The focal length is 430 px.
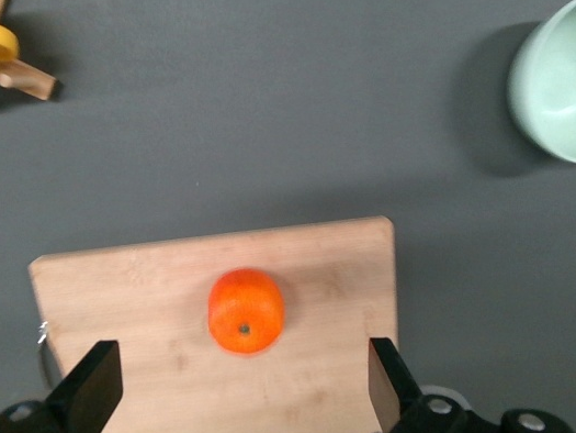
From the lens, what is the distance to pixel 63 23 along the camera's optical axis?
34.0 centimetres

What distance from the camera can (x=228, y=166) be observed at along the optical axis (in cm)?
38.2

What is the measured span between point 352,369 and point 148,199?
0.860 ft

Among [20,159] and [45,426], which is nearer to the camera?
[45,426]

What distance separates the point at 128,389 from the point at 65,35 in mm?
334

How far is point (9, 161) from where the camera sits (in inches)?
14.31

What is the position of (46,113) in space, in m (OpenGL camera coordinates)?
(-0.209, 0.089, -0.356)

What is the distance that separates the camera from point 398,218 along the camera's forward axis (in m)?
0.408

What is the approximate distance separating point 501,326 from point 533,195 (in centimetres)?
14.0

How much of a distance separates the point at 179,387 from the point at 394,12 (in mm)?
404

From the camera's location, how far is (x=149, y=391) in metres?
0.424

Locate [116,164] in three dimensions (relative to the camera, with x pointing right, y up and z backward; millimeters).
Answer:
(-153, 47, -373)

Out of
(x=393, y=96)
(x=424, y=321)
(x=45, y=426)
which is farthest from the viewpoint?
(x=424, y=321)

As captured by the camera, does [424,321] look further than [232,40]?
Yes

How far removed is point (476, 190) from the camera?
0.407 metres

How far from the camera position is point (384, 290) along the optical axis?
0.412 m

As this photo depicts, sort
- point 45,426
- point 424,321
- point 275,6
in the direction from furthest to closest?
point 424,321 > point 275,6 > point 45,426

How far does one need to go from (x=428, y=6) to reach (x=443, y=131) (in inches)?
4.27

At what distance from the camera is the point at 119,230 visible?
0.388 meters

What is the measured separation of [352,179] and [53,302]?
0.302m

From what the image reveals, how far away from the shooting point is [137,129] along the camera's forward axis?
36.6cm

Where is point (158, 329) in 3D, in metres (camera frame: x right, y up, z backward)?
(-0.125, -0.108, -0.406)
